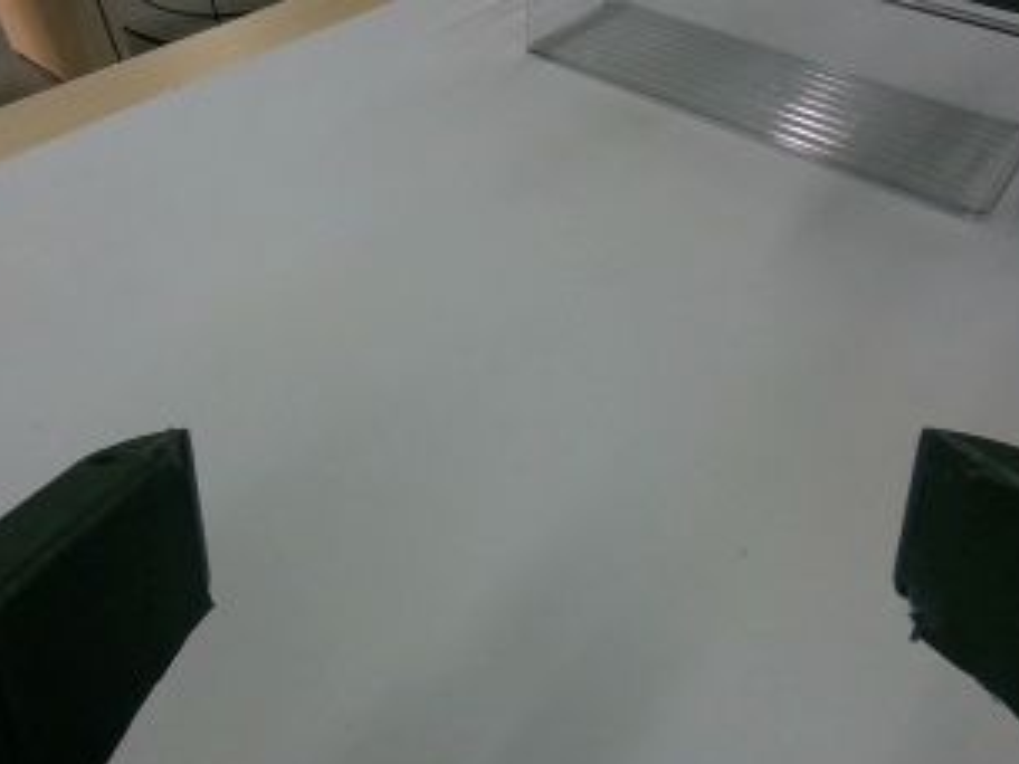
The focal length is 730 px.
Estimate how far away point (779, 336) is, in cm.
26.5
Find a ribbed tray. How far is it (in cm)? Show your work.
Location: (913, 142)
Opposite edges: (559, 33), (1007, 173)
Span in pixels = √((1007 − 559)² + (173 − 33)²) = 469 px
True span ≈ 24.3 cm
Depth = focal length × true span ÷ span in pixels = 730 × 24.3 ÷ 469 = 37.8 cm
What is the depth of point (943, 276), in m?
0.288
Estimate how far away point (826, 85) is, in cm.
38.9
